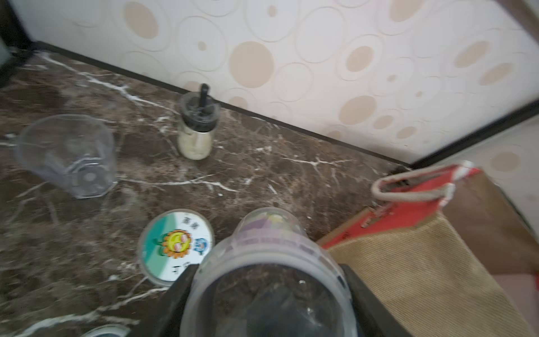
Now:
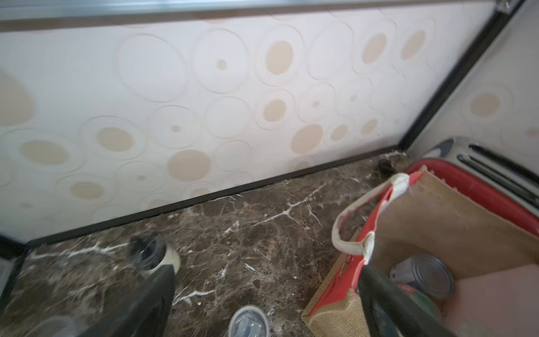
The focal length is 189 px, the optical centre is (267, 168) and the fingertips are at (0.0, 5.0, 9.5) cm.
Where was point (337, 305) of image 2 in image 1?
[400, 229]
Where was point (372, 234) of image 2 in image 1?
[451, 185]
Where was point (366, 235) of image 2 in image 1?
[439, 185]
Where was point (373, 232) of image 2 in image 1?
[451, 184]
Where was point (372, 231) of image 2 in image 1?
[449, 183]
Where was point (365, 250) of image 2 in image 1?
[445, 192]
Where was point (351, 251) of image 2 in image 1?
[413, 197]
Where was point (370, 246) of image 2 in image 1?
[450, 189]
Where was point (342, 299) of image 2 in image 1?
[407, 224]
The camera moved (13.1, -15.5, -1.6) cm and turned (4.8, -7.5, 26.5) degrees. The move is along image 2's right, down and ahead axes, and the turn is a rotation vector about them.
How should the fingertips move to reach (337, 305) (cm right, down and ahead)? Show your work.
Same point in image 1: (400, 229)
Lens distortion: small
Corrected for the turn = (400, 229) rotated by (-4.8, 7.5, -26.5) degrees = (463, 173)
Disparity in y = 173 - 305 = -132 px
Pixels from centre = 173 - 168 = 5 px
Depth = (focal length * move down - pixels from centre * move ahead) / disparity = (189 * (-15.5) - 5 * (-1.6)) / (-132) = (-2929.5 - (-8)) / (-132) = -2921.5 / (-132) = 22.1 cm
Right of the camera ≈ 8.3 cm
Down from the camera ≈ 15.2 cm
From the fingertips = (right, down, depth) - fingertips = (8.3, 15.2, 22.1) - (0.0, 5.0, 9.5) = (8.3, 10.2, 12.6) cm
If I closed now, would that point be between the fingertips? no
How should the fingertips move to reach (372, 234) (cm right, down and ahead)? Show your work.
Same point in image 1: (451, 185)
Lens distortion: small
Corrected for the turn = (451, 185) rotated by (-4.8, 7.5, -26.5) degrees = (493, 102)
Disparity in y = 102 - 234 = -132 px
Pixels from centre = 102 - 168 = -66 px
Depth = (focal length * move down - pixels from centre * move ahead) / disparity = (189 * (-15.5) - (-66) * (-1.6)) / (-132) = (-2929.5 - 105.6) / (-132) = -3035.1 / (-132) = 23.0 cm
Right of the camera ≈ 12.9 cm
Down from the camera ≈ 7.6 cm
From the fingertips = (right, down, depth) - fingertips = (12.9, 7.6, 23.0) - (0.0, 5.0, 9.5) = (12.9, 2.6, 13.5) cm
If I closed now, would that point be between the fingertips? no
